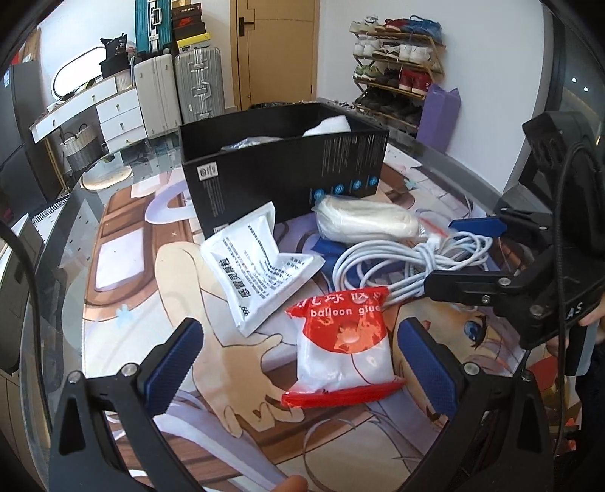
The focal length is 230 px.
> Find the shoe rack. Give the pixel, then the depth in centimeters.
[397, 72], 115.2 centimetres
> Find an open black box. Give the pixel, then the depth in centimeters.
[287, 174], 16.6 centimetres
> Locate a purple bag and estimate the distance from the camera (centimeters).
[441, 117], 100.6 centimetres
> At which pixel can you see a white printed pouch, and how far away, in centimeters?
[257, 265], 15.3 centimetres
